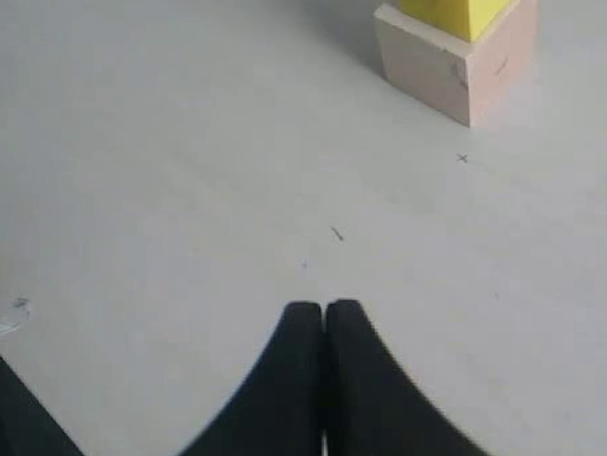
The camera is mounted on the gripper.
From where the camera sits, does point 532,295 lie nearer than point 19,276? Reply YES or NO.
YES
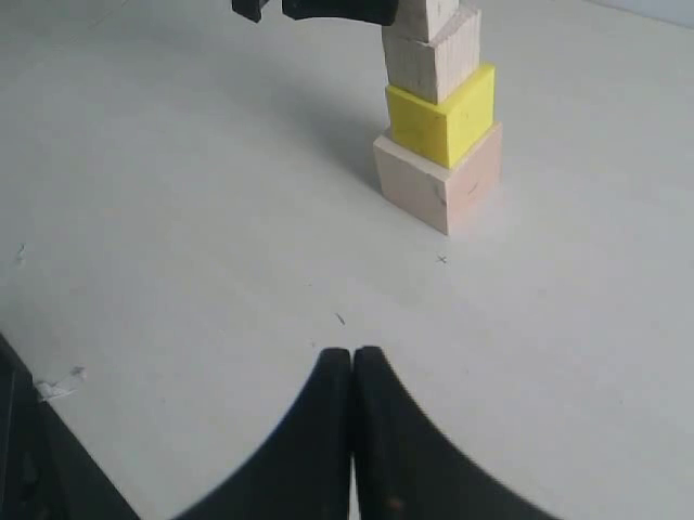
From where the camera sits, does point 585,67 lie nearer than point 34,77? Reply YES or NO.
YES
